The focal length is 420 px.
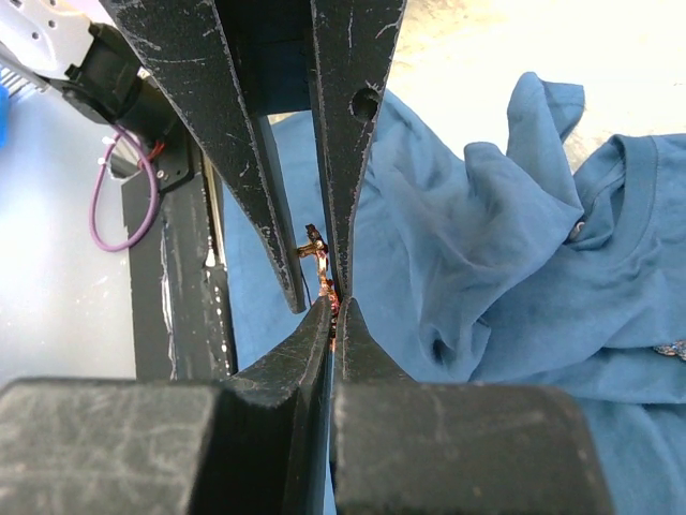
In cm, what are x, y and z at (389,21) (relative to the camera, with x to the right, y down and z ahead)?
(0.9, -5.2, 9.3)

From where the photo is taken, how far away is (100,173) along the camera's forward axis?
0.573 metres

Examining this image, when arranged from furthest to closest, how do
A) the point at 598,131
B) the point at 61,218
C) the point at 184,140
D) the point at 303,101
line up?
the point at 61,218
the point at 184,140
the point at 598,131
the point at 303,101

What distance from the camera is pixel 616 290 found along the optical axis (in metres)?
0.249

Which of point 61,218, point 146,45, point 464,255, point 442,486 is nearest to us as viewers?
point 442,486

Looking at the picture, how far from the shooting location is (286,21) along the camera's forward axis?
0.367 ft

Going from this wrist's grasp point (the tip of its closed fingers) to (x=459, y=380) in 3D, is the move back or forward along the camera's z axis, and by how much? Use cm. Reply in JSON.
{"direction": "forward", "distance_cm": 5.6}

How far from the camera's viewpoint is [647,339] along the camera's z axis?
0.787ft

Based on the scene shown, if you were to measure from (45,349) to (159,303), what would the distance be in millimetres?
191

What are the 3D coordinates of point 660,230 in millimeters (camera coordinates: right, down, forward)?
(210, -17, 283)

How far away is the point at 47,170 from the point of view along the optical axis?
641 mm

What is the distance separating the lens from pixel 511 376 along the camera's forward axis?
0.739 feet

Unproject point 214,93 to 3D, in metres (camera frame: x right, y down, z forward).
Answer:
(-0.033, -0.038, 0.100)

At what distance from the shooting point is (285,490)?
2.43 inches

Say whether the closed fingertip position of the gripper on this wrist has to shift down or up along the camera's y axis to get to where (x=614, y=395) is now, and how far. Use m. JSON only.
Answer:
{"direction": "down", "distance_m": 0.063}

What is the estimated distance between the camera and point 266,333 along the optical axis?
39.3cm

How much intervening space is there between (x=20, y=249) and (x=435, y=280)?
2.168ft

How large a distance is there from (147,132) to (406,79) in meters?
0.315

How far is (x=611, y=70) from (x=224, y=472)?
1.340ft

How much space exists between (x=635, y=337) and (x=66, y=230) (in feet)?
2.133

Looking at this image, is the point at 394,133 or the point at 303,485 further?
the point at 394,133

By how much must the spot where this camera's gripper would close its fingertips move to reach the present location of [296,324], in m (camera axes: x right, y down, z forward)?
(-0.044, 0.044, 0.234)

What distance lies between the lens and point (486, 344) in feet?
0.745

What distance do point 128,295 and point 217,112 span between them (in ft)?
1.481

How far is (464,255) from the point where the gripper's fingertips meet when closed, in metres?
0.085

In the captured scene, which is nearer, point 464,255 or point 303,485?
point 303,485

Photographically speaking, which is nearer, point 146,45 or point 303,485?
point 303,485
